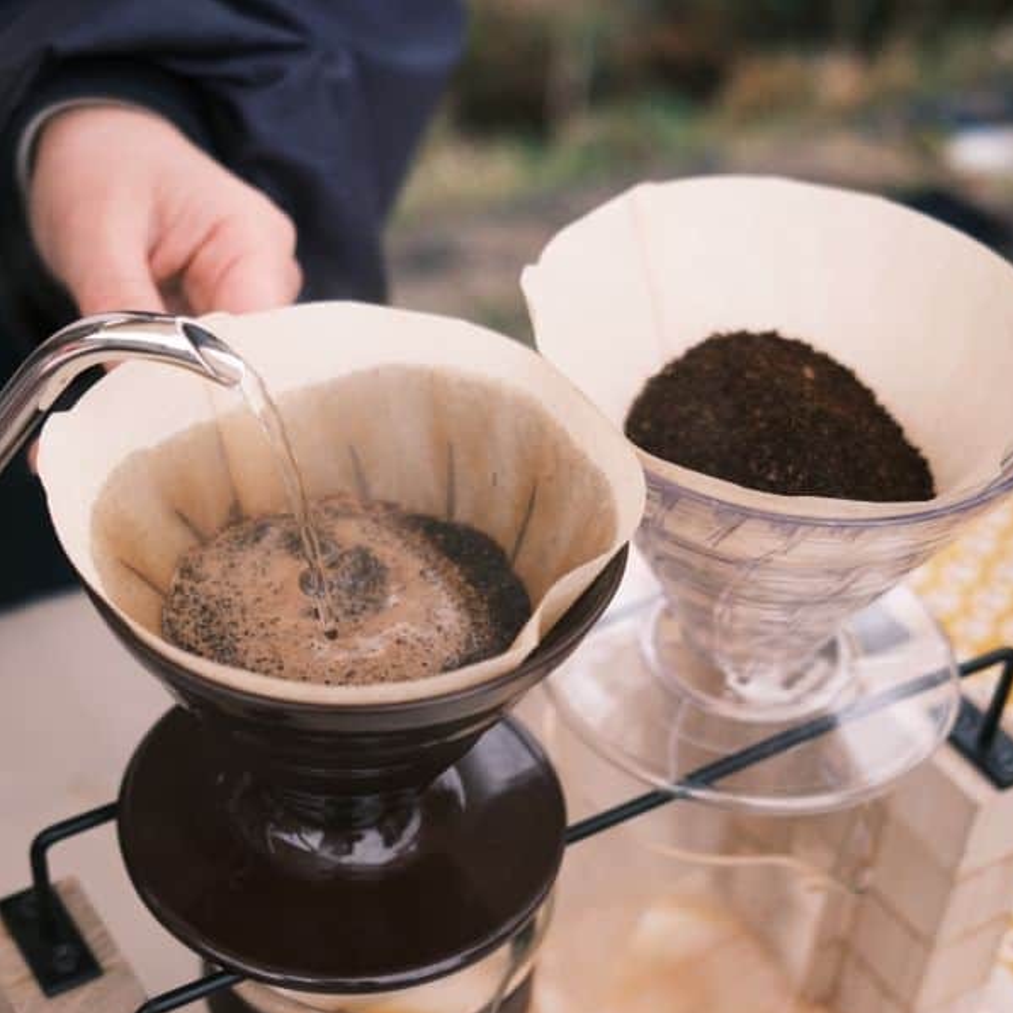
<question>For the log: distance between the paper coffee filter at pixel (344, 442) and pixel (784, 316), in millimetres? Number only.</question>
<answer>124</answer>
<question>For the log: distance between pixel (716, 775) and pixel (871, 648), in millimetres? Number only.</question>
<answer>69</answer>
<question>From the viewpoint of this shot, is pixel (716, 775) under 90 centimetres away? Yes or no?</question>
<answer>yes</answer>
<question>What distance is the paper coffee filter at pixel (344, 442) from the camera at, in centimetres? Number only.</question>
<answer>55.8</answer>
